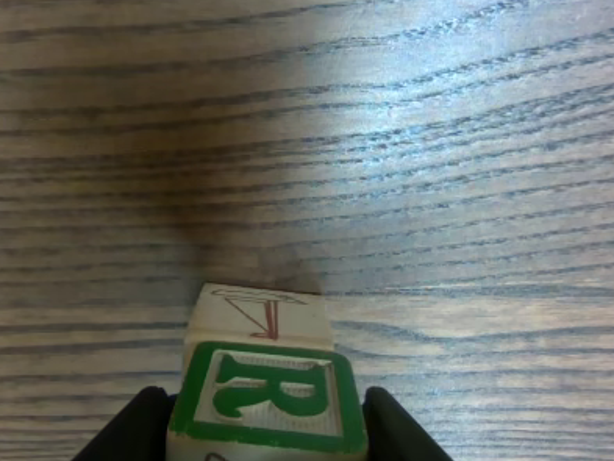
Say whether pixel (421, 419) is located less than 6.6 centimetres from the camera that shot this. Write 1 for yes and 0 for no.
0
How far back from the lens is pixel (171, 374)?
13.4 centimetres.
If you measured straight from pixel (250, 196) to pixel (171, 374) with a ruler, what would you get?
5.4 centimetres.
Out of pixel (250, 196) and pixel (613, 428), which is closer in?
Pixel (250, 196).
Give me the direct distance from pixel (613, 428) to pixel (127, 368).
13.2 centimetres.
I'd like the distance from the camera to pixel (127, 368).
13.3 centimetres.
